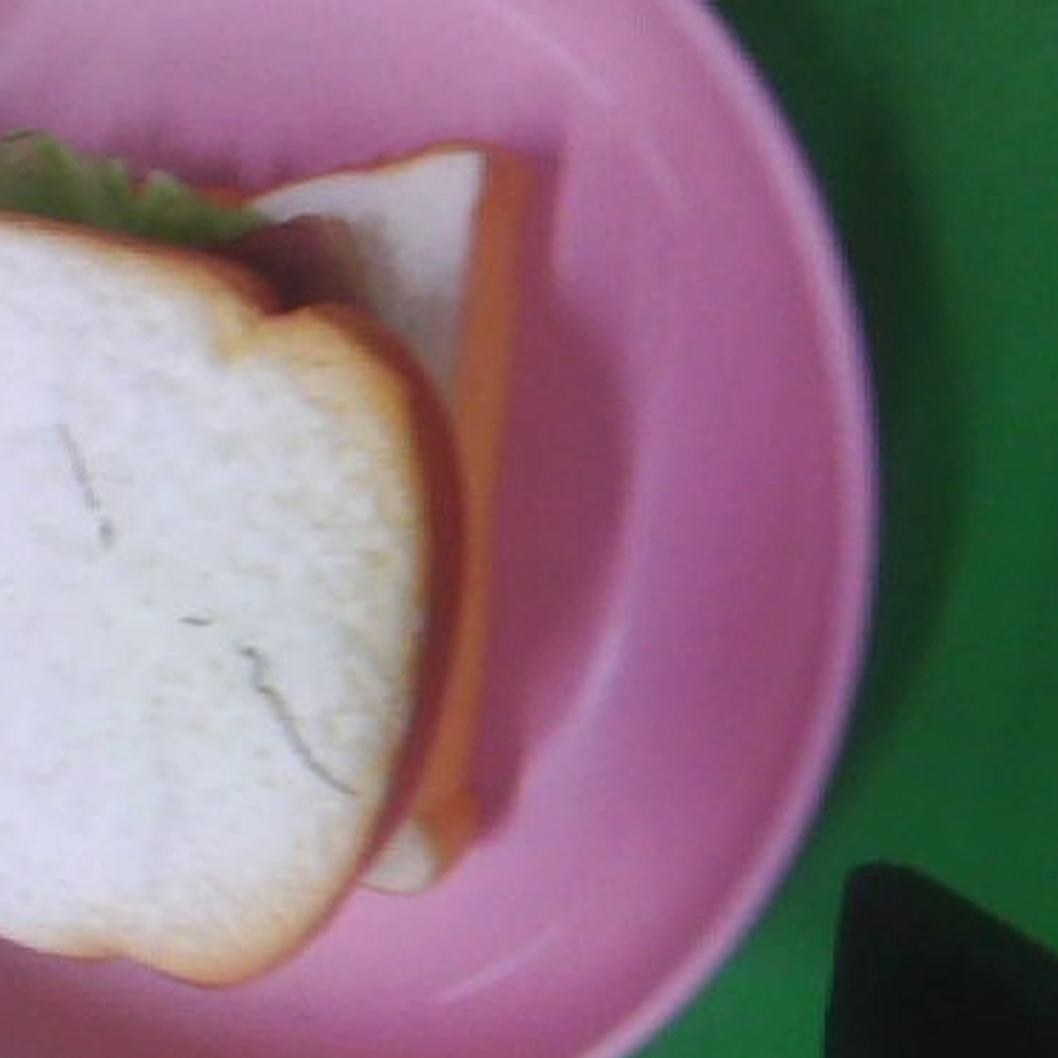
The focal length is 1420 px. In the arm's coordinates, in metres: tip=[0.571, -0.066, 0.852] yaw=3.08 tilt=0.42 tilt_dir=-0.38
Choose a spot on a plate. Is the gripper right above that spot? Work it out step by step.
Plate: pixel (689, 487)
Spot straight below the gripper: (593, 672)
Error right in the picture: about 0.012 m
Error up in the picture: about 0.030 m
Picture right, in the arm's axes = (cos(yaw), sin(yaw)) = (cos(3.08), sin(3.08)) = (-0.998, 0.062)
Picture up, in the arm's axes = (-sin(yaw), cos(yaw)) = (-0.062, -0.998)
Move = error right * picture right + error up * picture up = 0.012 * (-0.998, 0.062) + 0.030 * (-0.062, -0.998) = (-0.014, -0.029) m
Target = tip + move = (0.571, -0.066) + (-0.014, -0.029) = (0.557, -0.095) m
Distance to move = sqrt((-0.014)^2 + (-0.029)^2) = 0.032 m
Lined up (within 0.02 m)? 0.032 >= 0.02, so no
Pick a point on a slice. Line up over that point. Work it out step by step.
Slice: pixel (44, 604)
Spot straight below the gripper: (593, 672)
Error right in the picture: about -0.065 m
Error up in the picture: about 0.015 m
Picture right, in the arm's axes = (cos(yaw), sin(yaw)) = (cos(3.08), sin(3.08)) = (-0.998, 0.062)
Picture up, in the arm's axes = (-sin(yaw), cos(yaw)) = (-0.062, -0.998)
Move = error right * picture right + error up * picture up = -0.065 * (-0.998, 0.062) + 0.015 * (-0.062, -0.998) = (0.064, -0.019) m
Target = tip + move = (0.571, -0.066) + (0.064, -0.019) = (0.635, -0.085) m
Distance to move = sqrt(0.064^2 + (-0.019)^2) = 0.067 m
Already lined up (within 0.02 m)? 0.067 >= 0.02, so no
